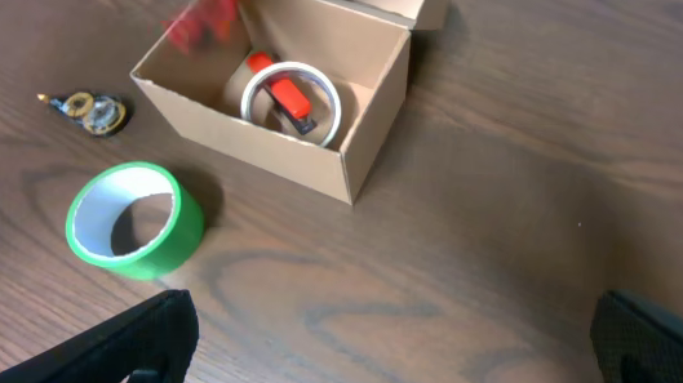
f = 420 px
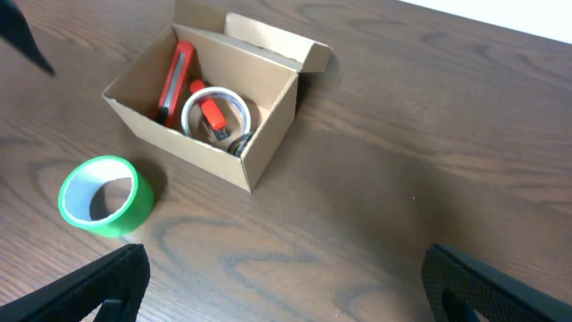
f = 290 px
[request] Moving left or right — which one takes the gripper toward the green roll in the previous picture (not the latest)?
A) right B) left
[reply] B)
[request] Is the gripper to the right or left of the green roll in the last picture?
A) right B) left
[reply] A)
